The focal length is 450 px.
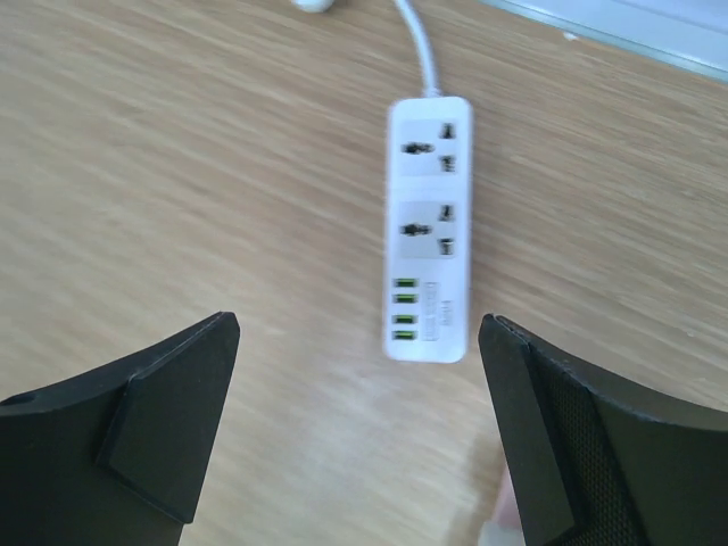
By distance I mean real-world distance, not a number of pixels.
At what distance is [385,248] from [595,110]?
15.6 cm

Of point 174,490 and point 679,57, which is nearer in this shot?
point 174,490

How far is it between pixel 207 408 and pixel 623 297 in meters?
0.25

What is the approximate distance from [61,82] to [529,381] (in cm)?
41.5

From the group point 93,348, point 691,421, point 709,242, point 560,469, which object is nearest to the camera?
point 691,421

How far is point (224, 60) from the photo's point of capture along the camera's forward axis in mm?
324

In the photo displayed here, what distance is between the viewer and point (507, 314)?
0.918ft

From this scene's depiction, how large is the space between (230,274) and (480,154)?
0.19 meters

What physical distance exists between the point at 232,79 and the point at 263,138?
5.2 cm

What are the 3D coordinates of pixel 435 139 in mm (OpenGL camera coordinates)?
(41, 78, -261)

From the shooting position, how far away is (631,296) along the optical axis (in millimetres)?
266

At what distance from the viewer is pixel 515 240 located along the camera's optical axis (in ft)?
0.92

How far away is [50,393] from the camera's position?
0.255 ft

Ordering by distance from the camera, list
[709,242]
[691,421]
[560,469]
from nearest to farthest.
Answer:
[691,421] → [560,469] → [709,242]

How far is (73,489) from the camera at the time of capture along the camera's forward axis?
7.0 cm

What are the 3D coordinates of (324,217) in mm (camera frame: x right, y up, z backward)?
(-28, 37, -306)

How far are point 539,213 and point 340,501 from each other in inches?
9.04

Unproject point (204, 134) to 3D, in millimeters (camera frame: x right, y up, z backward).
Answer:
(-119, 101, -326)

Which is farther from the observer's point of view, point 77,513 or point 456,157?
point 456,157

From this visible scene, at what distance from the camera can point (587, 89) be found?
273 mm

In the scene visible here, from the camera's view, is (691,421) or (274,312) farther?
(274,312)

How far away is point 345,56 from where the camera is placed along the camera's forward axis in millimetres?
306

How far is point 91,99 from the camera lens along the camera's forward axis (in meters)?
0.35
